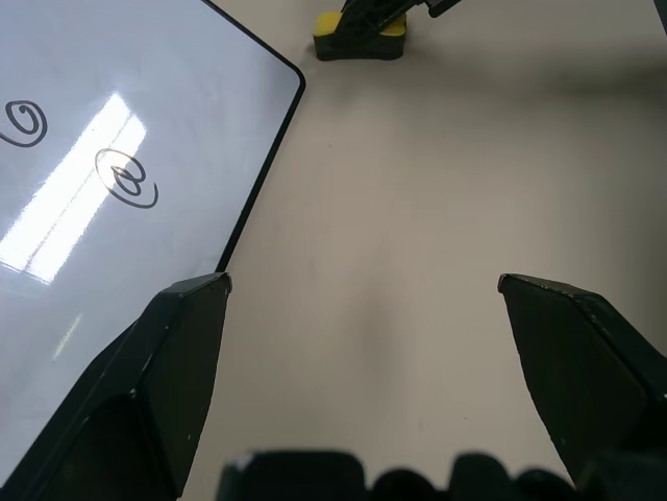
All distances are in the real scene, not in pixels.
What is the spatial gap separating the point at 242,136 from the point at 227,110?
18 millimetres

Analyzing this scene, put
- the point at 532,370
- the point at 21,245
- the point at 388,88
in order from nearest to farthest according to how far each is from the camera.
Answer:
the point at 532,370, the point at 21,245, the point at 388,88

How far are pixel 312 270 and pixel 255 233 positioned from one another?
40 mm

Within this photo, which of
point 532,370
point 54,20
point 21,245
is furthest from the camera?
point 54,20

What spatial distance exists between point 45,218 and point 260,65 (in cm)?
16.2

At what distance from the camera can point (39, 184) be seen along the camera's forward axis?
6.95 inches

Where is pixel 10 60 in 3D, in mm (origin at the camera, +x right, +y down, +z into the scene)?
(-149, -89, 187)

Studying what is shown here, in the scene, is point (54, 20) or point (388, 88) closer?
point (54, 20)

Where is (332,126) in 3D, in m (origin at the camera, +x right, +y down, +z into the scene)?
(-0.001, -0.083, 0.269)

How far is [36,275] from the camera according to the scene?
165mm

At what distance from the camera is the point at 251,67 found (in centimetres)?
26.3

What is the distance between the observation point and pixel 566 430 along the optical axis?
0.075m

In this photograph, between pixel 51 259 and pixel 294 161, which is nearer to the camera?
pixel 51 259

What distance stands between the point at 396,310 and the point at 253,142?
0.430ft

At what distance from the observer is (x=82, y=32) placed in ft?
0.688

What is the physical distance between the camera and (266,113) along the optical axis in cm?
25.7

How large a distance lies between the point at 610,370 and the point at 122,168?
207 mm

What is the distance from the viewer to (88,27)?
21.2 cm

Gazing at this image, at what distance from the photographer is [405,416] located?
0.168 metres

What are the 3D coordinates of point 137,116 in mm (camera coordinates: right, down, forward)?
(-102, -71, 211)

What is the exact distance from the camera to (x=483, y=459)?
0.181ft

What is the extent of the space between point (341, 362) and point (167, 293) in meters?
0.121
